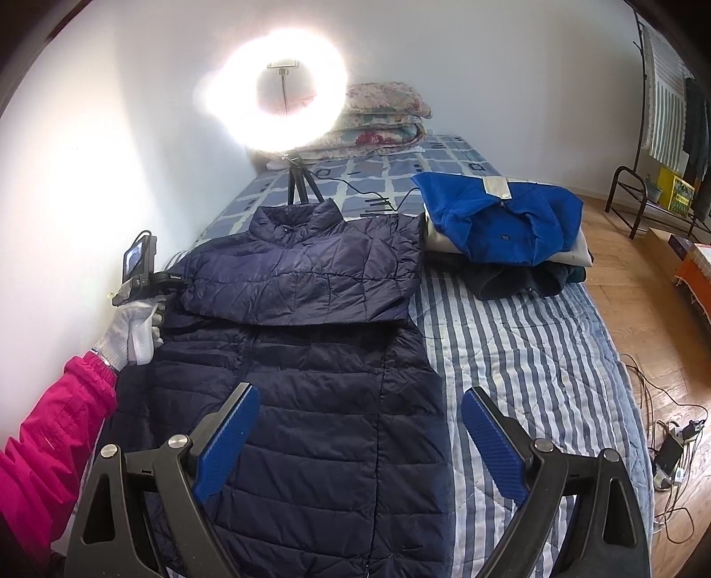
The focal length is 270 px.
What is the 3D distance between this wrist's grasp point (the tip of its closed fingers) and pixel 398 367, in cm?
19.9

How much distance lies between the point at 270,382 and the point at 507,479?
1.028ft

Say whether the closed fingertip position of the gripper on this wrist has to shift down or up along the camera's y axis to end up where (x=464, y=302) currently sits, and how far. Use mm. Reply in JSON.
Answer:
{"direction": "up", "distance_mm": 45}

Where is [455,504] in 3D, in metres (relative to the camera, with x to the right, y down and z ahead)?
(0.101, 0.209, 0.225)

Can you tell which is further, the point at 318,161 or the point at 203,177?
the point at 318,161

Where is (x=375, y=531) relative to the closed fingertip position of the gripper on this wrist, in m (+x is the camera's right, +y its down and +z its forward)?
(0.013, 0.188, 0.079)

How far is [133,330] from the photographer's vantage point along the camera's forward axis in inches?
12.85

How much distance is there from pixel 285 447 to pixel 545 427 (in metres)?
0.312

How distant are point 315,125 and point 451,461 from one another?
2.219 feet

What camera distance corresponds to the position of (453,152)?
40.42 inches

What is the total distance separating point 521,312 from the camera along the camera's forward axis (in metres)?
0.388

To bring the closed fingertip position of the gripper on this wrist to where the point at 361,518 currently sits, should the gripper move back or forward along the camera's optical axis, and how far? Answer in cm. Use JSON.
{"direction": "forward", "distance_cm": 8.9}

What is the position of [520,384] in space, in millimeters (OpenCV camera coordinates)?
(208, 100, 306)

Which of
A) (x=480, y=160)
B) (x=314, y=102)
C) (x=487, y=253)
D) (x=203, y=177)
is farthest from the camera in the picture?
(x=480, y=160)

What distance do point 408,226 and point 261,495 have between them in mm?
466

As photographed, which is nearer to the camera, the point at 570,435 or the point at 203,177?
the point at 570,435

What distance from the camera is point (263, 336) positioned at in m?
0.394

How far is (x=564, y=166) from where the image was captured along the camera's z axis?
4.464ft

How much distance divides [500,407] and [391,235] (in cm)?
35.0

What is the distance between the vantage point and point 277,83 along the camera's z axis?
1.493ft

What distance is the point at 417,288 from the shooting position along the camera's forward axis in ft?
1.352

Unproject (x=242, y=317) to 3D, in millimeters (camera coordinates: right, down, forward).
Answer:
(-193, 17, 423)

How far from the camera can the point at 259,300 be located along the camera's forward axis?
44.5 centimetres

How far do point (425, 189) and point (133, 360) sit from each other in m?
0.575

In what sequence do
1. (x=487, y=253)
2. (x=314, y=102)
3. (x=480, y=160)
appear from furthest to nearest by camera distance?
(x=480, y=160) → (x=314, y=102) → (x=487, y=253)

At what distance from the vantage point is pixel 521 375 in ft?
1.034

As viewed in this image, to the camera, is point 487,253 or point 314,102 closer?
point 487,253
